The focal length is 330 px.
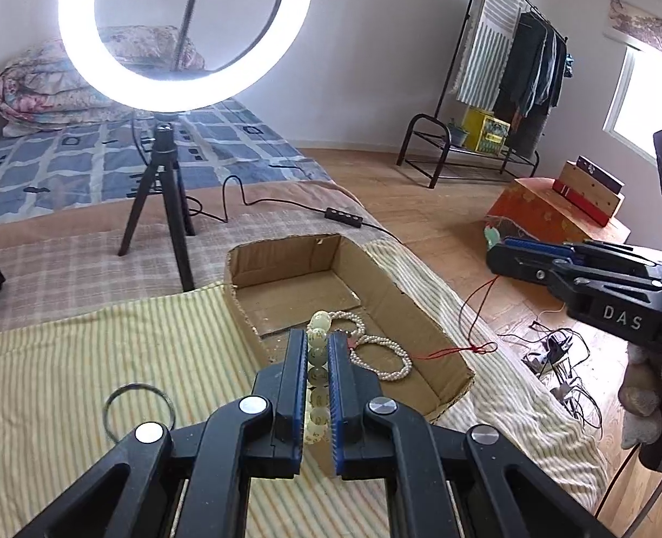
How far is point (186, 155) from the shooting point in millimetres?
739

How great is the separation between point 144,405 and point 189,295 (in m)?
0.156

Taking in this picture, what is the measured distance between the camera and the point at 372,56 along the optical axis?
1665 millimetres

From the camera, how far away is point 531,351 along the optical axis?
93.6 cm

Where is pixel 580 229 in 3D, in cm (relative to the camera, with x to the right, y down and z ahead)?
(116.5, -16.7, 122.4)

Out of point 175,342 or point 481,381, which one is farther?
point 481,381

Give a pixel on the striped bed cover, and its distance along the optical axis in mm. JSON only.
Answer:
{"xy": [44, 346], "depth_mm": 251}

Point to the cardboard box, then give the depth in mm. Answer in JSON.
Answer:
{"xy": [412, 330], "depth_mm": 369}

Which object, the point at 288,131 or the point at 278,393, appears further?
the point at 288,131

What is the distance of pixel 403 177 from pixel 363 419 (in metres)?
1.945

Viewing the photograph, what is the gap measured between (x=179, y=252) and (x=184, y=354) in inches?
5.01

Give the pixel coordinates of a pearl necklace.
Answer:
[382,353]

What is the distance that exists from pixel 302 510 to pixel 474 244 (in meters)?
1.424

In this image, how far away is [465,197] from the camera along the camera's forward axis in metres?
1.909

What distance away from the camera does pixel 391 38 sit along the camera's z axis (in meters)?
1.629

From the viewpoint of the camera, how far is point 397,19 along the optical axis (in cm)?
154.8

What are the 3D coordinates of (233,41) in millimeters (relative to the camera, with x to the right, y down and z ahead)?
(-456, -1085, 1274)

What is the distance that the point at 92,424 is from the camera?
21.9 cm

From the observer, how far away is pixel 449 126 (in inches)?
73.19

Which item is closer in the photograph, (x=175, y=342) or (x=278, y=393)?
(x=278, y=393)
